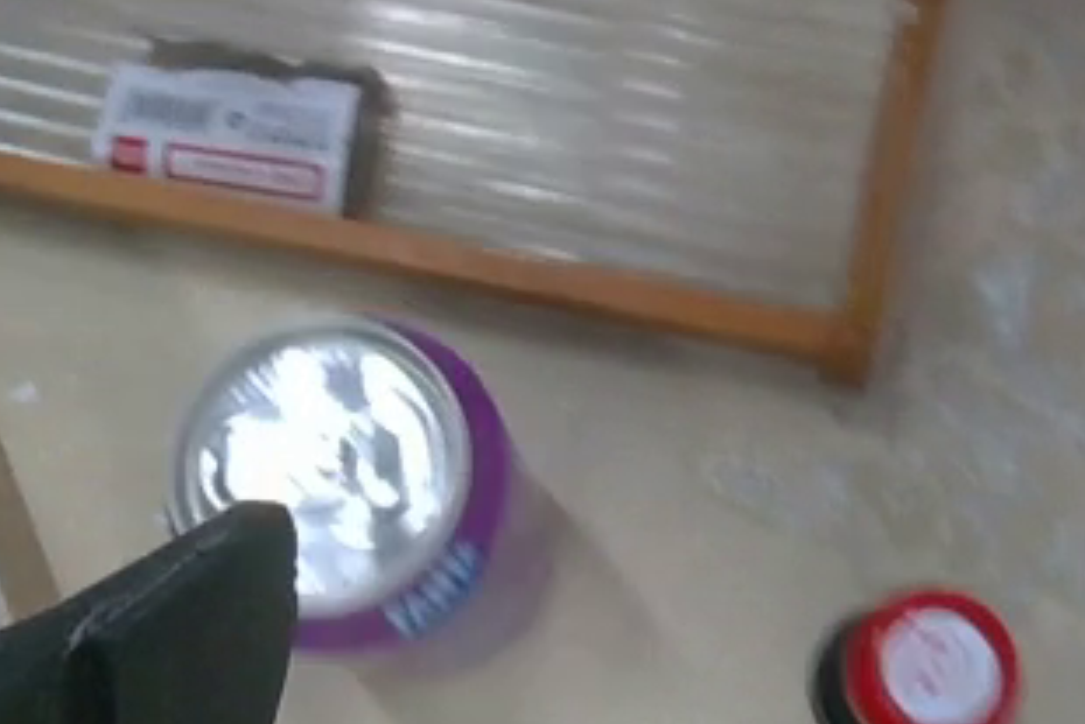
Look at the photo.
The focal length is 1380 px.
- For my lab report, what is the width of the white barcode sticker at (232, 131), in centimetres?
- roughly 3.0 cm
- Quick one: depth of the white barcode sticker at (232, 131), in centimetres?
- roughly 36.5 cm
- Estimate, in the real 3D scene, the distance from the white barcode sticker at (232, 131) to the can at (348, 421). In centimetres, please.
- roughly 14.9 cm
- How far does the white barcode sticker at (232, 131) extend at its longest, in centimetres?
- roughly 7.0 cm
